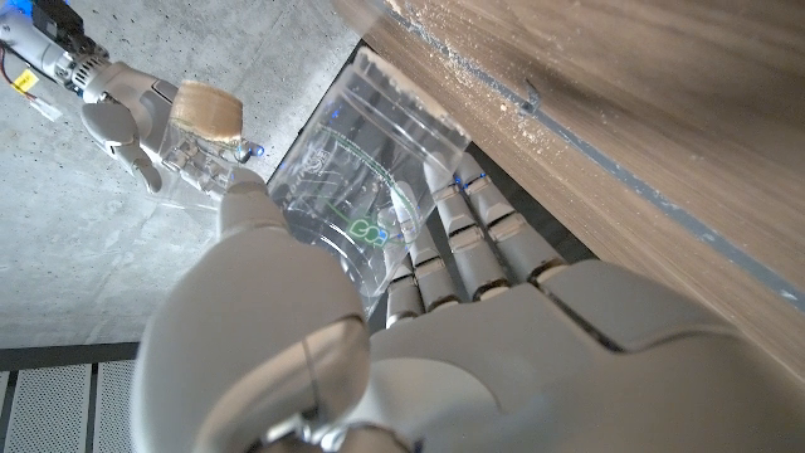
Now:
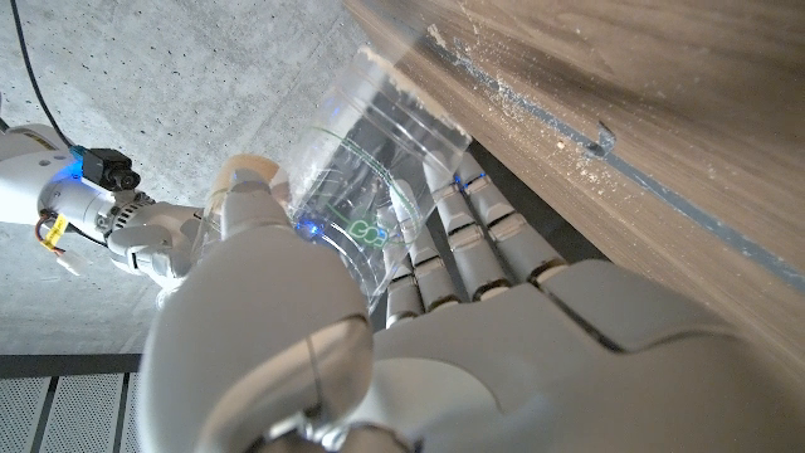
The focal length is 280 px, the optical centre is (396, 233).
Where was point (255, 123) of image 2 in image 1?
hidden
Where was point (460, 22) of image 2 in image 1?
out of view
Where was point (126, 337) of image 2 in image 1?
[90, 327]
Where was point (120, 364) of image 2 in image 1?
[86, 355]
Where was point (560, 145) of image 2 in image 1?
[503, 108]
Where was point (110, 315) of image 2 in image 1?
[70, 304]
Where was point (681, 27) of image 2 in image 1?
out of view
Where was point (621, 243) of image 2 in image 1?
[563, 201]
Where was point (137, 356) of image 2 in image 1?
[105, 346]
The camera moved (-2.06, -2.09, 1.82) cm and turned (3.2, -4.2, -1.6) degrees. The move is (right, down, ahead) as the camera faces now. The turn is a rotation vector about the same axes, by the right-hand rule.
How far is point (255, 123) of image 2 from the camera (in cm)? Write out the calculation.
In image 1: hidden, so can't triangulate
Estimated depth: about 86.3 cm
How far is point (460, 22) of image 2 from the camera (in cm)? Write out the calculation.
In image 1: out of view, so can't triangulate
Estimated depth: about 23.8 cm
